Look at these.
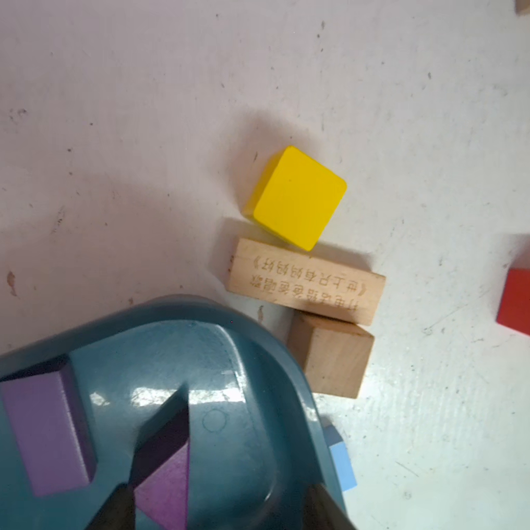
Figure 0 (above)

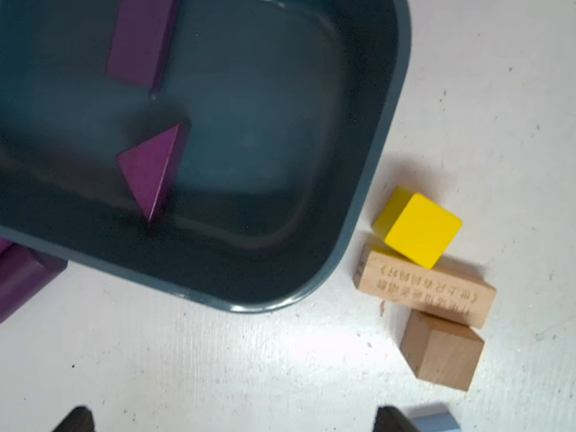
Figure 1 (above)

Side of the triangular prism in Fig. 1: left.
